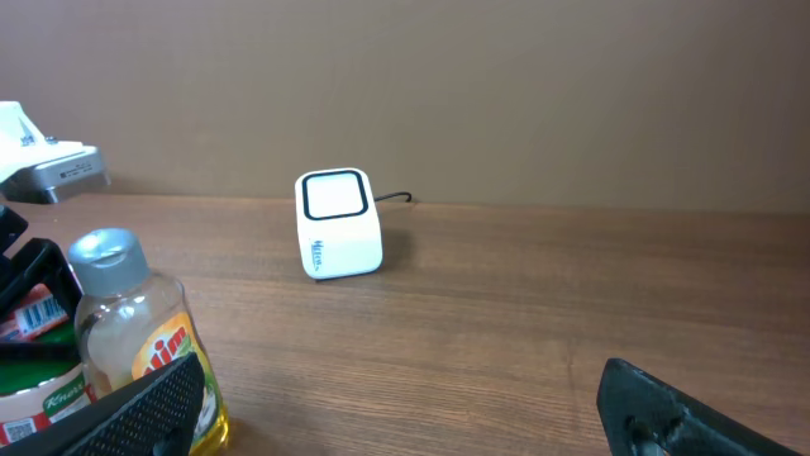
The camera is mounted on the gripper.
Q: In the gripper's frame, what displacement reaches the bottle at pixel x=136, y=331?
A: Left 13.9 cm, down 6.6 cm, forward 9.8 cm.
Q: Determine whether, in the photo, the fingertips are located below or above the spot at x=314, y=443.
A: Above.
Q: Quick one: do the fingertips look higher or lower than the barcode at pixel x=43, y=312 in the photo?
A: Lower.
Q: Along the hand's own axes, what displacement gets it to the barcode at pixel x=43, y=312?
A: Left 20.2 cm, down 6.8 cm, forward 11.5 cm.
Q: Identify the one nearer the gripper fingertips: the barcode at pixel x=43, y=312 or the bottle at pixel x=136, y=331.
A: The bottle.
